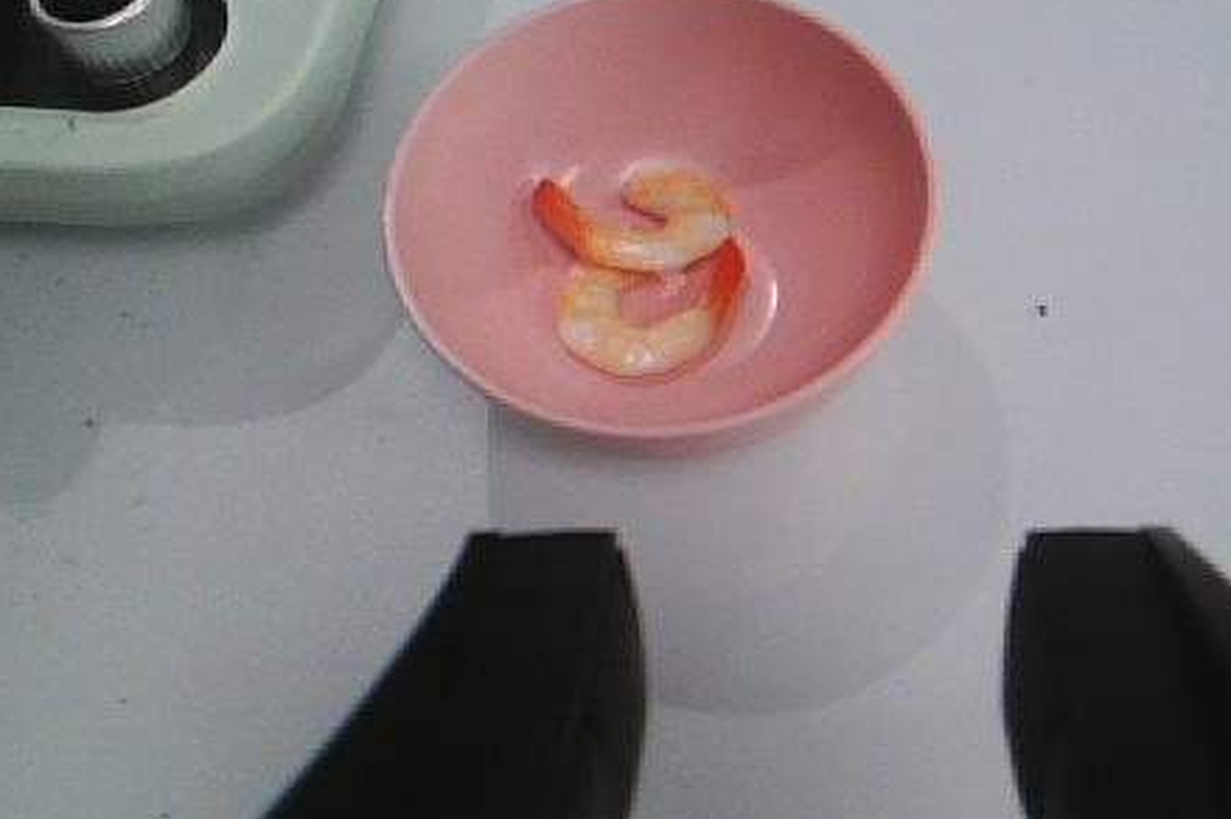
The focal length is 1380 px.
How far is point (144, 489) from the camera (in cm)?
35.9
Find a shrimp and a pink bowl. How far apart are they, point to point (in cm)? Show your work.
Shrimp: pixel (626, 349), depth ≈ 36.6 cm
Pink bowl: pixel (727, 82), depth ≈ 38.3 cm
Offset across the image ≈ 7.7 cm
Depth offset = 38.3 - 36.6 = 1.7 cm
Total distance = sqrt(offset across the image^2 + depth offset^2) = sqrt(7.7^2 + 1.7^2) = 7.9 cm
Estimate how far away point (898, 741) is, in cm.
32.6
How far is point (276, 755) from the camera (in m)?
0.324
